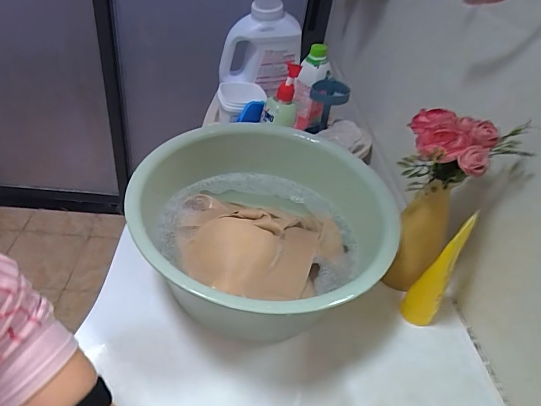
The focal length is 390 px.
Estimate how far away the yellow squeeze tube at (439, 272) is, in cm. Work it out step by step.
Endpoints: (477, 211), (412, 324)
True size: about 14.6 cm
Apparent size = sqrt((477 - 412)^2 + (324 - 211)^2) = 130 px
Distance = focal length * true size / apparent size = 390 * 14.6 / 130 = 43.8 cm
